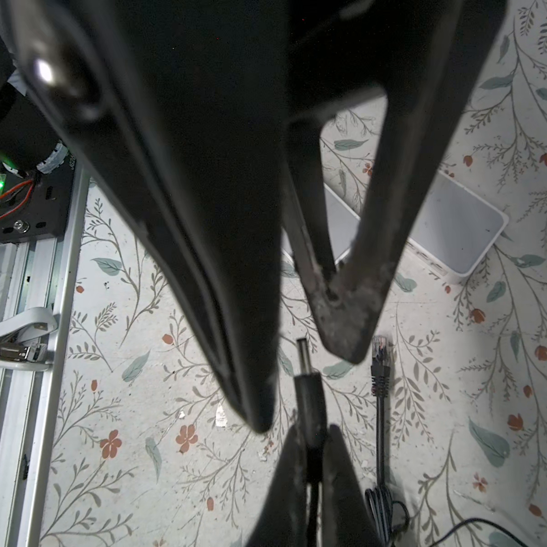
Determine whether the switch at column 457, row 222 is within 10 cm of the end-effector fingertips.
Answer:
No.
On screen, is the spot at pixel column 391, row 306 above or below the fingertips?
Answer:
Above.
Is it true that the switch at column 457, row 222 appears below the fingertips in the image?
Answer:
No.
